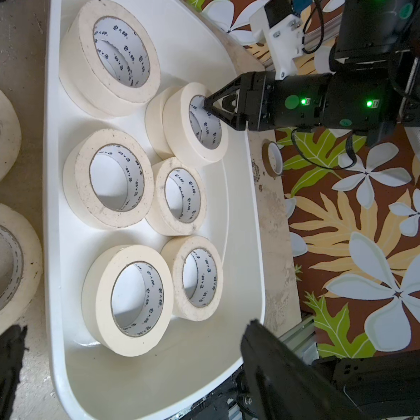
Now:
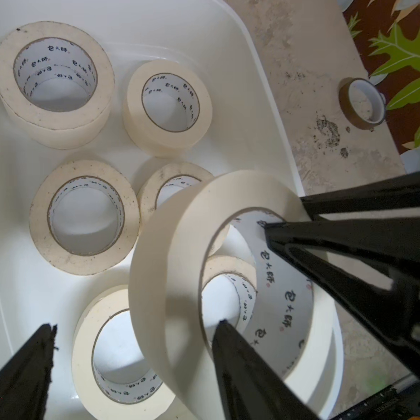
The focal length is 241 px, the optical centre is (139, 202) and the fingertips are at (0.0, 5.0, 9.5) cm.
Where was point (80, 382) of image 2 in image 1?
[100, 315]
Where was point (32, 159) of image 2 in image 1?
[74, 115]
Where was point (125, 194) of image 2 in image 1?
[146, 169]
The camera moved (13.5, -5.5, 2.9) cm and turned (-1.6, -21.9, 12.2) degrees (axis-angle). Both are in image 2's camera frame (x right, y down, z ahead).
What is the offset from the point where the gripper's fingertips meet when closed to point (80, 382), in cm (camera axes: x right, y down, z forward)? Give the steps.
Match in image 1: (100, 315)
Lens distortion: small
Corrected for the turn = (100, 315) rotated by (1.6, 21.9, -12.2) degrees = (217, 306)
Disparity in x = 217 - 80 = 137 px
Pixels from centre = 217 - 139 = 78 px
Depth = (focal length * move right - pixels from centre * move ahead) / disparity = (241 * 13.5 - 78 * 2.9) / 137 = (3253.5 - 226.2) / 137 = 3027.3 / 137 = 22.1 cm
Right of the camera: about -5.4 cm
Down from the camera: about 15.5 cm
Offset = (right, down, depth) - fingertips = (-5.4, 15.5, 22.1) - (0.0, 5.0, 9.5) = (-5.4, 10.5, 12.6) cm
Is that point where the fingertips would close? no
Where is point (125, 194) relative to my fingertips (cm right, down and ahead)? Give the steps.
Match in image 1: (146, 169)
Lens distortion: small
Corrected for the turn = (146, 169) rotated by (1.6, 21.9, -12.2) degrees = (235, 148)
Disparity in x = 235 - 125 = 110 px
Pixels from centre = 235 - 139 = 96 px
Depth = (focal length * move right - pixels from centre * move ahead) / disparity = (241 * 13.5 - 96 * 2.9) / 110 = (3253.5 - 278.4) / 110 = 2975.1 / 110 = 27.0 cm
Right of the camera = (x - centre x) * depth / focal length = (125 - 139) * 27.0 / 241 = -1.6 cm
Down from the camera = (y - centre y) * depth / focal length = (194 - 202) * 27.0 / 241 = -0.9 cm
Offset = (right, down, depth) - fingertips = (-1.6, -0.9, 27.0) - (0.0, 5.0, 9.5) = (-1.6, -5.9, 17.5) cm
Is that point where the fingertips would close? no
